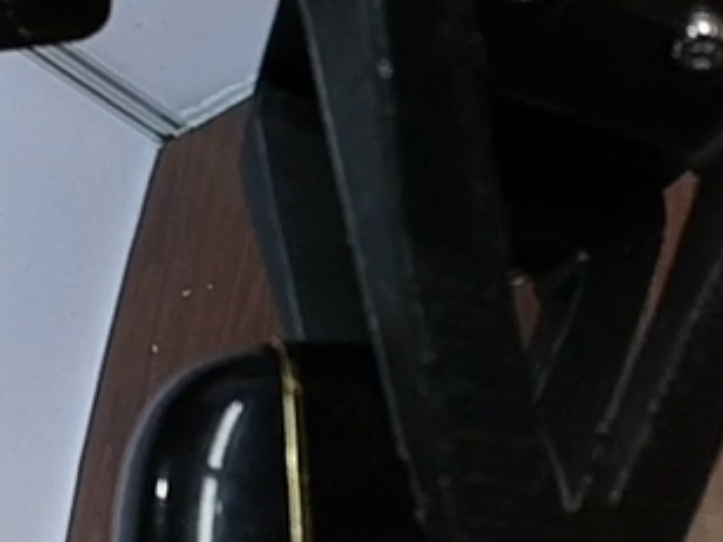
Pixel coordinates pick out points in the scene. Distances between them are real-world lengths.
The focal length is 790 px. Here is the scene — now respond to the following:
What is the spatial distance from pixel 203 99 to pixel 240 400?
0.864 meters

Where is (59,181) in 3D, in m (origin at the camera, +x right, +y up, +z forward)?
(-0.327, 0.093, 0.810)

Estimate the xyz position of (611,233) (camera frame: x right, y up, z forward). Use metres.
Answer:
(0.035, 0.005, 0.108)

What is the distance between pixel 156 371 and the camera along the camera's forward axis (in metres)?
0.688

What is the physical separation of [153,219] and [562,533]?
0.795 metres

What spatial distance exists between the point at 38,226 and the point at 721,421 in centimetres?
80.0

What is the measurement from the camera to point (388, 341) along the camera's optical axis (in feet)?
0.218

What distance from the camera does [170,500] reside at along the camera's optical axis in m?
0.065

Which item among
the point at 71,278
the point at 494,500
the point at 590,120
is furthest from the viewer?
the point at 71,278

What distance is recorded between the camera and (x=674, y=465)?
6.9 centimetres

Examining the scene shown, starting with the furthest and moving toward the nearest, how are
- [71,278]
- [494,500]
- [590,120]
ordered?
1. [71,278]
2. [590,120]
3. [494,500]

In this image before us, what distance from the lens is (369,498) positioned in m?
0.066

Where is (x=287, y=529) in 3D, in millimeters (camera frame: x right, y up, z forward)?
(-6, -22, 64)

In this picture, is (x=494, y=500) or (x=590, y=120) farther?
(x=590, y=120)

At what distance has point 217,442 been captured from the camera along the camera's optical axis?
0.215ft

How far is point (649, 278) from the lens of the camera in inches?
4.16

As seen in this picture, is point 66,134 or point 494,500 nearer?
point 494,500

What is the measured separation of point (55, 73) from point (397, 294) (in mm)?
876

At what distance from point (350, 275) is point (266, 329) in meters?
0.510

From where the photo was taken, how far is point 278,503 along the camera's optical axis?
0.064 meters

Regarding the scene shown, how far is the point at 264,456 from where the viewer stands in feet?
0.214

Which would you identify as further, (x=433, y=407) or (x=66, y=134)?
(x=66, y=134)
